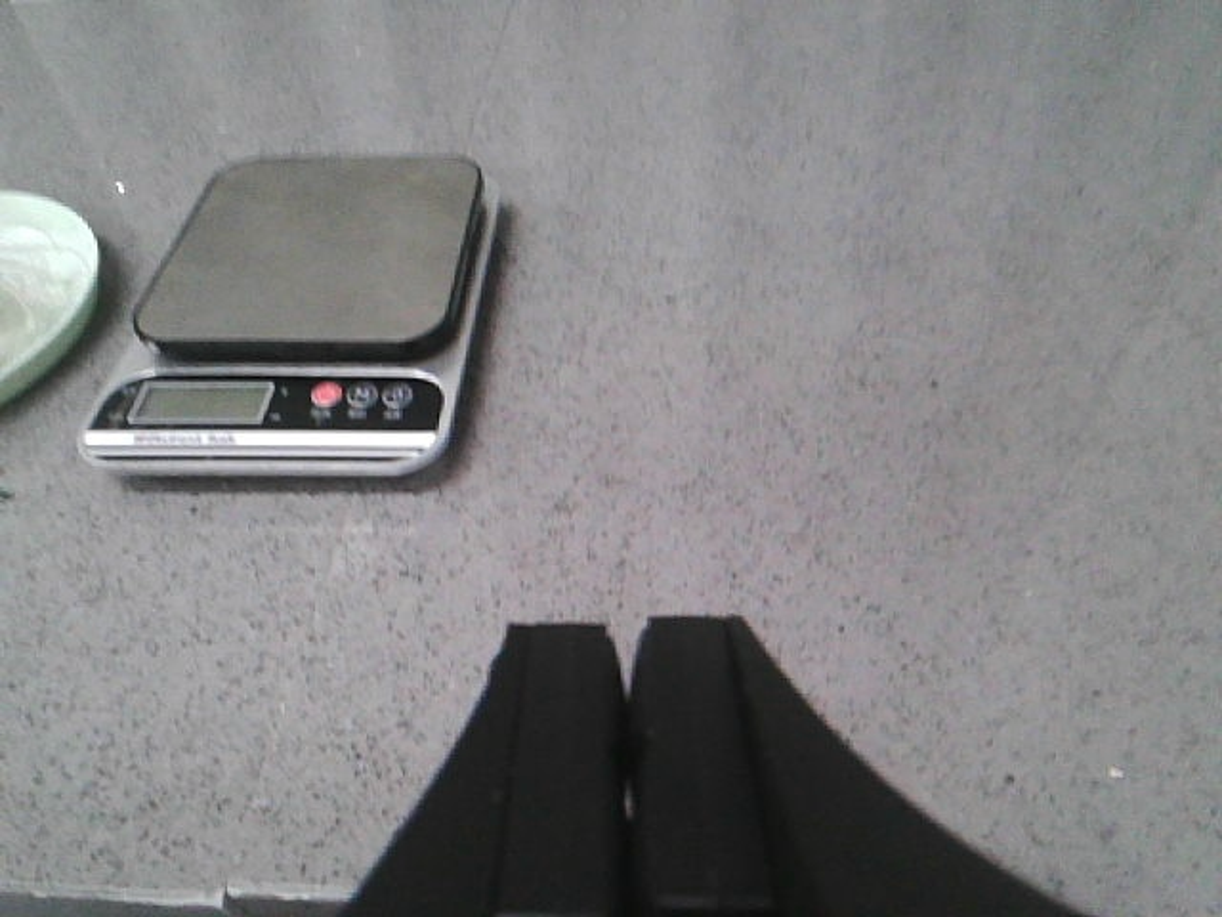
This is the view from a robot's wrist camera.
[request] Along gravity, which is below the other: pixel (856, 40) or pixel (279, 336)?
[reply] pixel (856, 40)
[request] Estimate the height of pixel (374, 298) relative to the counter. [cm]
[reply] approx. 3.6cm
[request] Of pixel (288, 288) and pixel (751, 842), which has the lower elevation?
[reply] pixel (288, 288)
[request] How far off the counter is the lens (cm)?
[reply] approx. 29.0cm
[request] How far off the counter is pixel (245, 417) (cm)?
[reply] approx. 2.2cm
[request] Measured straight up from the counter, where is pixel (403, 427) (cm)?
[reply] approx. 2.2cm
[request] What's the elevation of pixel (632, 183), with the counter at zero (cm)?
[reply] approx. 0.0cm
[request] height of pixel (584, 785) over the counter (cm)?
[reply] approx. 20.9cm
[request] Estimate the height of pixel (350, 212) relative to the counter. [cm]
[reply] approx. 3.6cm
